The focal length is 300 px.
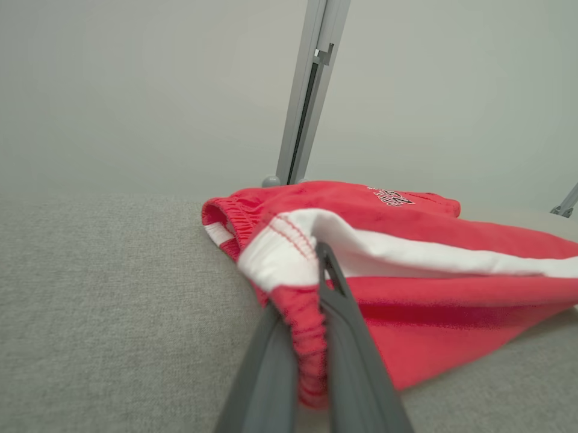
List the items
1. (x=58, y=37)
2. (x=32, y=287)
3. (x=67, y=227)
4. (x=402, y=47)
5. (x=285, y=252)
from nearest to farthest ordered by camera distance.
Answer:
(x=285, y=252), (x=32, y=287), (x=67, y=227), (x=58, y=37), (x=402, y=47)

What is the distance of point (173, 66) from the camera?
1.626ft

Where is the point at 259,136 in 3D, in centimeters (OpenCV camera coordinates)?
(-5.5, -15.6, 59.3)

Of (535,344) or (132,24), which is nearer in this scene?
(535,344)

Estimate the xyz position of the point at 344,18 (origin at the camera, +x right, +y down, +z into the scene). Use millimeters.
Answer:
(95, -340, 508)

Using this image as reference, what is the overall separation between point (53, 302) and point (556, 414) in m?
0.28

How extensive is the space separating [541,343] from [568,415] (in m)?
0.05

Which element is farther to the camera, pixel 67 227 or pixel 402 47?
pixel 402 47

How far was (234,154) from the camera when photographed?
0.60 m

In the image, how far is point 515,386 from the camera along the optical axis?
6.06 inches

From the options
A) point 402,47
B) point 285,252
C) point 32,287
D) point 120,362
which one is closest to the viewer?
point 285,252

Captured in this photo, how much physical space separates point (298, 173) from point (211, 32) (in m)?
0.30

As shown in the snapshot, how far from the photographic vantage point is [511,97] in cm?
66.9

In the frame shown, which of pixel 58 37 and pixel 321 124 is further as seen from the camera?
pixel 321 124

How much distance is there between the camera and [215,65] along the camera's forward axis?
0.51 metres

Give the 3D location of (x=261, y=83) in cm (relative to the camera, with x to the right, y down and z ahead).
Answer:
(-4.8, -23.6, 54.0)

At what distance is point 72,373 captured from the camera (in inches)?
5.14

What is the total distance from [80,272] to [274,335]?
16.5 centimetres

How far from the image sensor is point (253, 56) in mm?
514

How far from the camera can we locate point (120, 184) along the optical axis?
580 mm

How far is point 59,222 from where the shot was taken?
8.76 inches

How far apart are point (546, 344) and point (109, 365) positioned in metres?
0.27

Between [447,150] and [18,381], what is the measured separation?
0.81m
